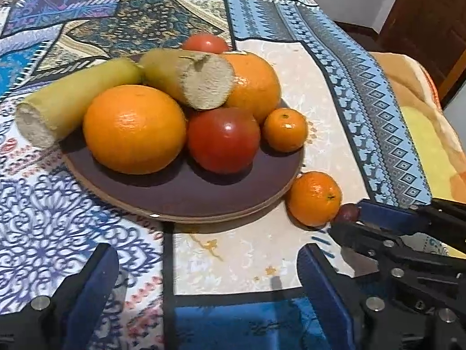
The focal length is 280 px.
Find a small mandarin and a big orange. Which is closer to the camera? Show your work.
Small mandarin: pixel (285, 130), depth ≈ 19.5 cm
Big orange: pixel (134, 129), depth ≈ 14.8 cm
Depths: 14.8 < 19.5
Answer: big orange
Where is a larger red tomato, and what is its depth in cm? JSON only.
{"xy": [224, 140], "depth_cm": 16.4}
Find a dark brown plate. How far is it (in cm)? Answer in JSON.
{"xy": [208, 194], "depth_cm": 17.8}
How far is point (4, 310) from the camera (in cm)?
10.8
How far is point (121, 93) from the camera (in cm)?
15.3
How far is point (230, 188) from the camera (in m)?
0.186
